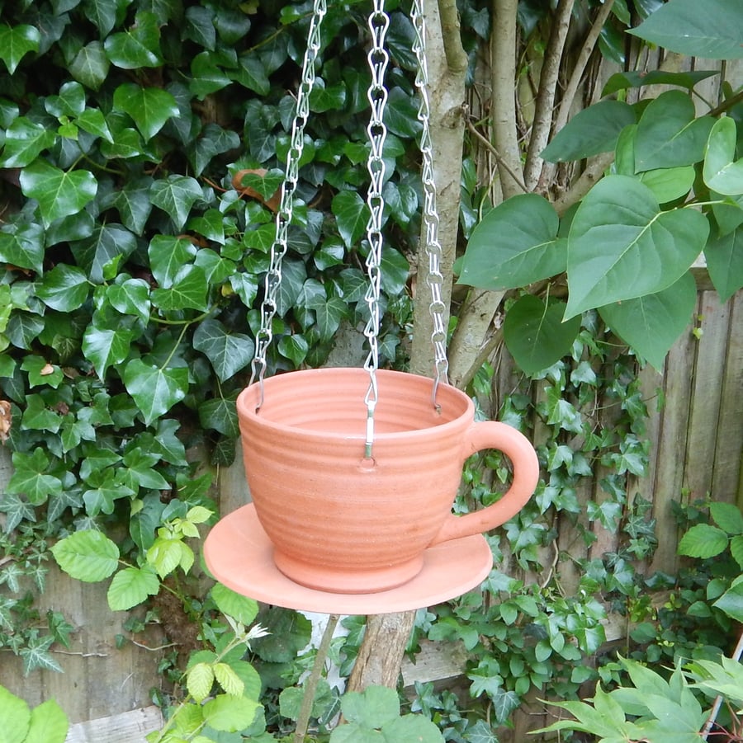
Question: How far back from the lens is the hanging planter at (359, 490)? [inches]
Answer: 28.2 in

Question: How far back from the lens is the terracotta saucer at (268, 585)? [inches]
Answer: 30.0 in

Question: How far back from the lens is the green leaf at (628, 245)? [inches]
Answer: 31.1 in

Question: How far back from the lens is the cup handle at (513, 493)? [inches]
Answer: 30.6 in

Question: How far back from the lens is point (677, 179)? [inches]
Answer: 34.1 in

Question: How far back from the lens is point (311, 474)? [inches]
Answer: 28.3 in

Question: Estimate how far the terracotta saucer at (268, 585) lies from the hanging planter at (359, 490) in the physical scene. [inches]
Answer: 4.1 in

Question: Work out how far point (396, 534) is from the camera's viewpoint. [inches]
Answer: 29.1 in

